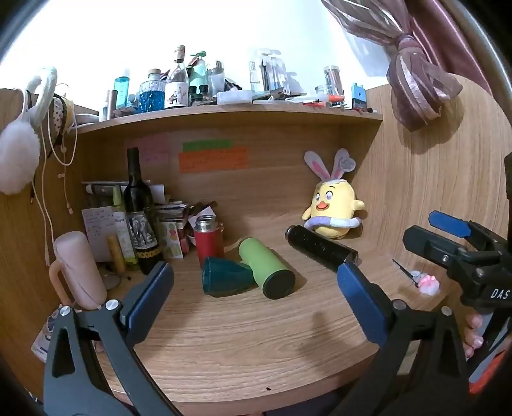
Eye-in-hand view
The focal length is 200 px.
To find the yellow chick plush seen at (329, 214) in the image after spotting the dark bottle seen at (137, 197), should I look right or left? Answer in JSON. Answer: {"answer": "right"}
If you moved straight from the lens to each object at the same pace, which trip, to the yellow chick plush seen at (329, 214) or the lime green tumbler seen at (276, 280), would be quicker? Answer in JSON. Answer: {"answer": "the lime green tumbler"}
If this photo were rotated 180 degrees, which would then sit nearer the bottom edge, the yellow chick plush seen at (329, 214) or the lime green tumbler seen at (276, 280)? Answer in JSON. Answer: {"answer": "the yellow chick plush"}
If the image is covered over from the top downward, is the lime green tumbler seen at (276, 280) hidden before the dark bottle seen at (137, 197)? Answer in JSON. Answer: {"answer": "no"}
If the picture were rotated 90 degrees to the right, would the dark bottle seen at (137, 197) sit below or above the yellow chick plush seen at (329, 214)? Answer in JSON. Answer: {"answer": "above"}
